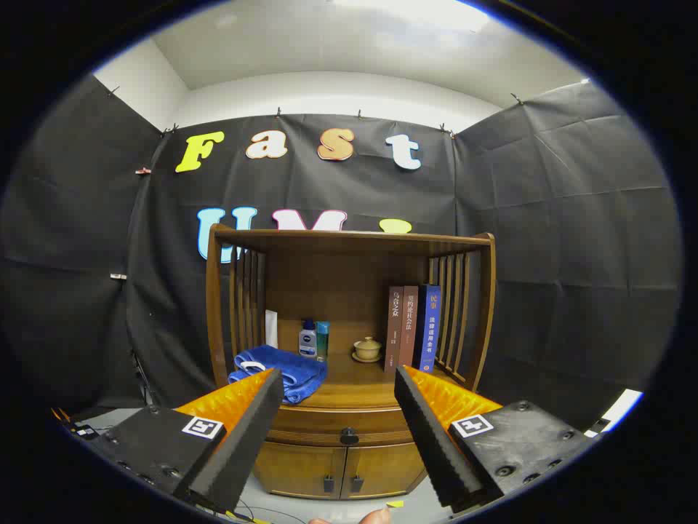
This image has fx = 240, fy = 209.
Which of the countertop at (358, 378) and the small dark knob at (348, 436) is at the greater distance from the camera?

The countertop

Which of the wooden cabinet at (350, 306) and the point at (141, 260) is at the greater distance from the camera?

The point at (141, 260)

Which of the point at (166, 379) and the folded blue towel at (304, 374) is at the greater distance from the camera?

The point at (166, 379)

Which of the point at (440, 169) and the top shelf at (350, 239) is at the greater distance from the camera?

The point at (440, 169)

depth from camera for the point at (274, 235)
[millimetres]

Around 401 mm

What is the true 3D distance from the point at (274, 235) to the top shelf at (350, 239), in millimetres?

Around 136 mm

